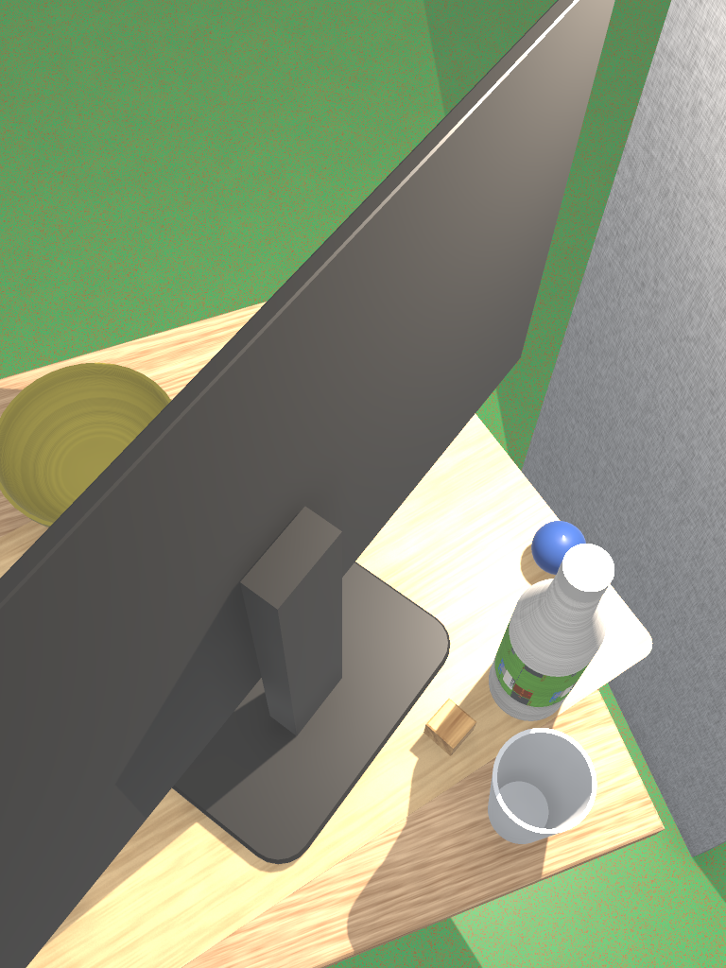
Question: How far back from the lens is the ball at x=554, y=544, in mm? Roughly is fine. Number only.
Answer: 846

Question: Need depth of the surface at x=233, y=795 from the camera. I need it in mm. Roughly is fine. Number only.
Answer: 788

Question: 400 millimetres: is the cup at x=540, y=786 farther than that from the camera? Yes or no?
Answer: Yes.

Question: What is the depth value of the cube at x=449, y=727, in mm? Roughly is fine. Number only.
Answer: 796

